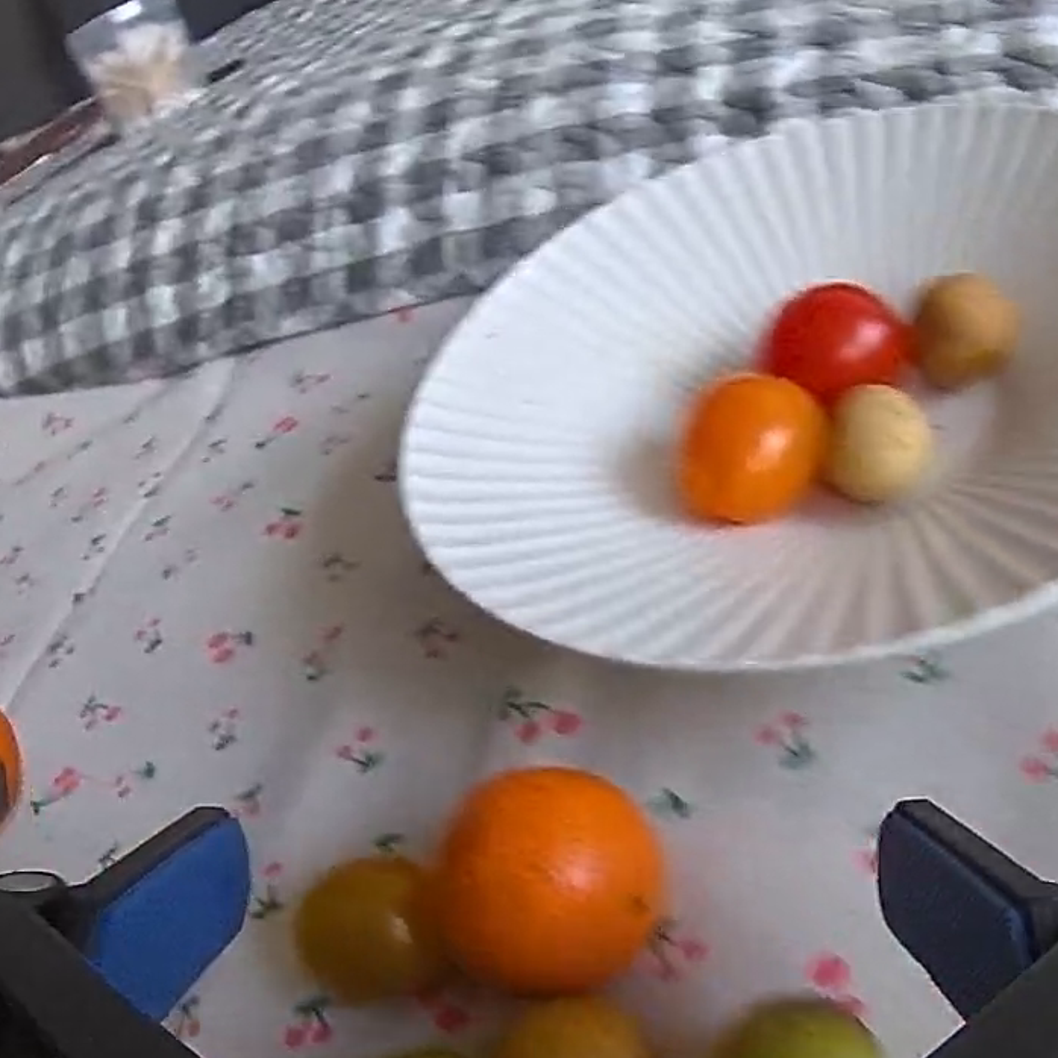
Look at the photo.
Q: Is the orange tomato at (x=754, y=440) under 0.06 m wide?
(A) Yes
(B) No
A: (A)
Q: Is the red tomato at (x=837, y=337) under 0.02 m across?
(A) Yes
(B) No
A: (B)
